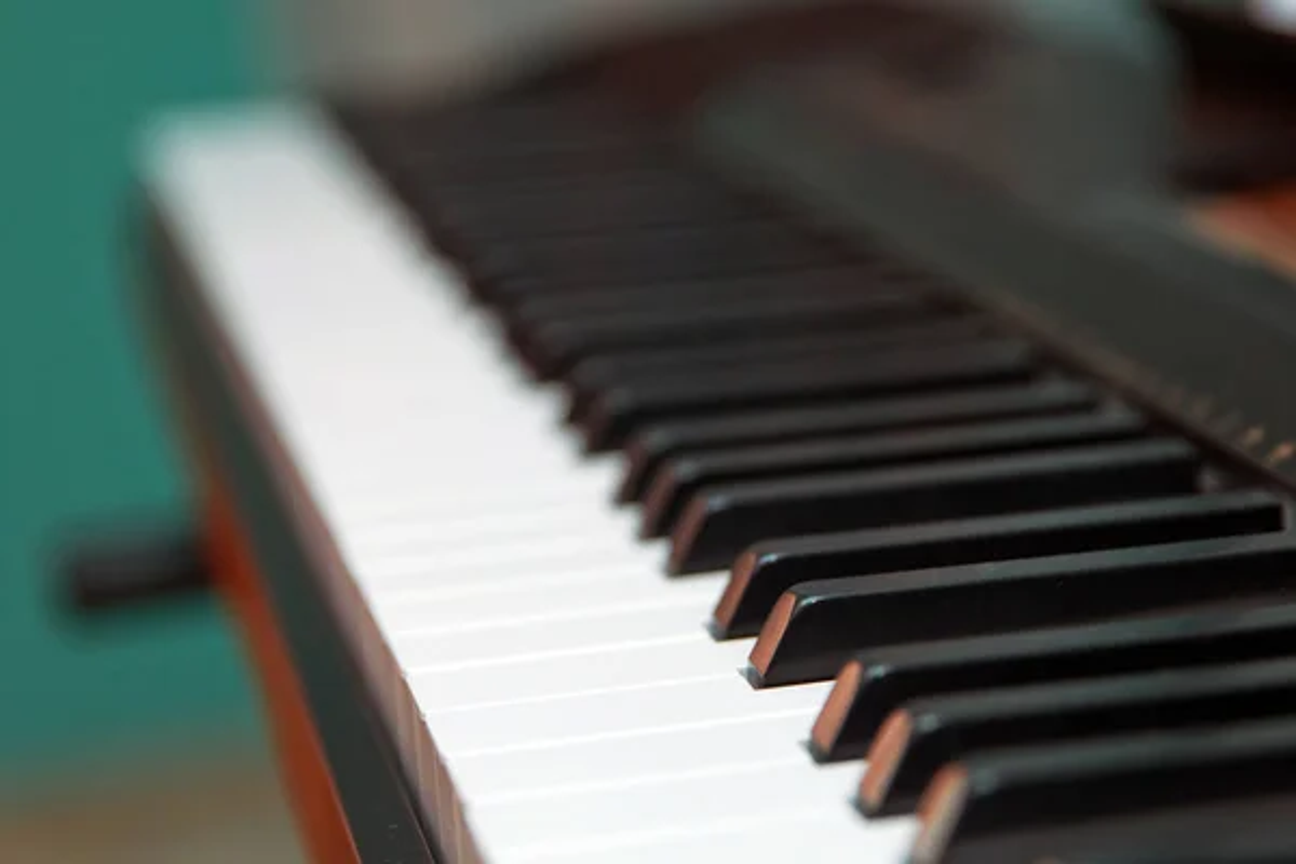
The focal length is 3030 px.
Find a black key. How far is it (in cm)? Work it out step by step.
Location: (979, 545)
Opposite edges: (729, 584), (1277, 502)
Size in the image = sqrt((1277 - 729)^2 + (584 - 502)^2) = 554 px
Physical size ≈ 8.7 cm
Depth = focal length * physical size / size in the image = 3030 * 8.7 / 554 = 47.6 cm
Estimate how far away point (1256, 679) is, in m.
0.417
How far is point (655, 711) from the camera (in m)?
0.445
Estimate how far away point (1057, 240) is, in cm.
62.5
